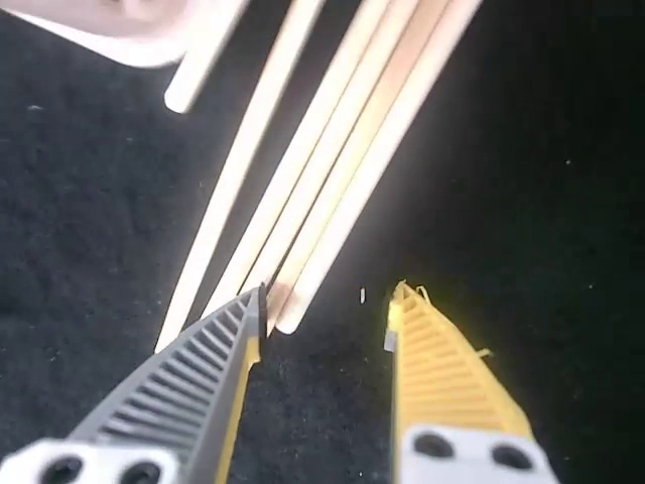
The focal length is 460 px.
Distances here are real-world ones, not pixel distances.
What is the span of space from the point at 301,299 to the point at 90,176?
69 mm

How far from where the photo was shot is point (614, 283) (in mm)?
118

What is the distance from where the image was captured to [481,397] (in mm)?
86

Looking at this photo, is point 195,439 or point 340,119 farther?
point 340,119

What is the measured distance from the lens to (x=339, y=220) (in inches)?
4.71

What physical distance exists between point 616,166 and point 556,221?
1.9 centimetres

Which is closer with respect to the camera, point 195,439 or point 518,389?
point 195,439

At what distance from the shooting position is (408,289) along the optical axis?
12.1 cm

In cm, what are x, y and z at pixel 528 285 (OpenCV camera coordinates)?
(5.7, 1.3, 12.1)

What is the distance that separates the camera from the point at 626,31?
0.107 m

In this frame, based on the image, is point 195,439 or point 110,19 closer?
point 195,439

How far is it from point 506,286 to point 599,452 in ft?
0.182

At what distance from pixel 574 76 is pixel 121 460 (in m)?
0.124

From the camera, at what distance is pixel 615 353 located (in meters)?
0.122

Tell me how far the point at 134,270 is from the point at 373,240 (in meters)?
0.070

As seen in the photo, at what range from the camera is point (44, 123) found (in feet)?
0.422

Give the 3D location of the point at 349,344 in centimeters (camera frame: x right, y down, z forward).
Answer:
(1.1, 3.1, 13.1)

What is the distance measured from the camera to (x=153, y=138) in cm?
12.6

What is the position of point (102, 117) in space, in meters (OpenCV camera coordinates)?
(-0.057, -0.033, 0.126)

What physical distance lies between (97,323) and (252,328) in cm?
5.8

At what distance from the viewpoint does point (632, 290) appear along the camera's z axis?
4.65 inches
